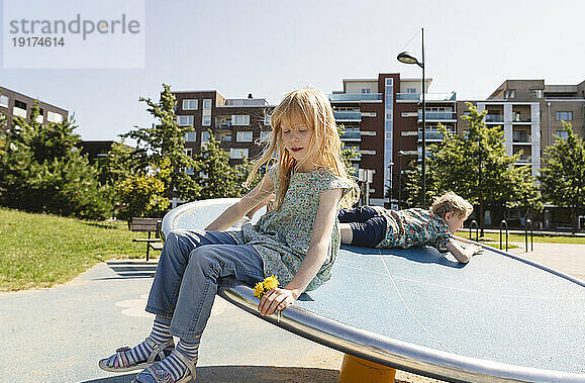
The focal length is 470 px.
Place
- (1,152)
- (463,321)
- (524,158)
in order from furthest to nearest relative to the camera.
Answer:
(524,158), (1,152), (463,321)

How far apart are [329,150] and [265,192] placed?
502 mm

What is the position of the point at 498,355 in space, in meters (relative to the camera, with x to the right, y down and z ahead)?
(0.82, 0.65, 1.89)

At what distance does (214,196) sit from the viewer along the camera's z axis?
34824 mm

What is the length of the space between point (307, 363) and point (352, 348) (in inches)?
95.0

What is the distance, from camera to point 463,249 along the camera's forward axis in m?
3.60

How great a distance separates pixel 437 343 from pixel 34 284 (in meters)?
6.98

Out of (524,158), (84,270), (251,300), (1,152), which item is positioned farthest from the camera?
(524,158)

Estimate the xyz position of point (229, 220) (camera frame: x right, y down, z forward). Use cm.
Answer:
(-35, 16, 263)

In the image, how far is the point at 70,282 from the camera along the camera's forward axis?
7.63 meters

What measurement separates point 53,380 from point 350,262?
2.20 meters

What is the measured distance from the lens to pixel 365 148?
55.3m

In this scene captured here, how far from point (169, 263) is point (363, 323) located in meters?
0.87

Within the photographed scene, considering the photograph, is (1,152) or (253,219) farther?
(1,152)

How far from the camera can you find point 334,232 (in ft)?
7.81

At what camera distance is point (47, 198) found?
2354cm

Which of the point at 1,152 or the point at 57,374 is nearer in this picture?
the point at 57,374

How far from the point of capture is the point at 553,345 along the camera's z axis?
82.4 inches

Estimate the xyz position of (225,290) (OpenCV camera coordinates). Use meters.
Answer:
(-0.28, 0.41, 1.97)

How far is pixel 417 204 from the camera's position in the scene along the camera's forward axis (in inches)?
1390

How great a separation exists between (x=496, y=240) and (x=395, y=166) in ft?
102

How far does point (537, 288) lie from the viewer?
3127mm

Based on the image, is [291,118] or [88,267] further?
[88,267]
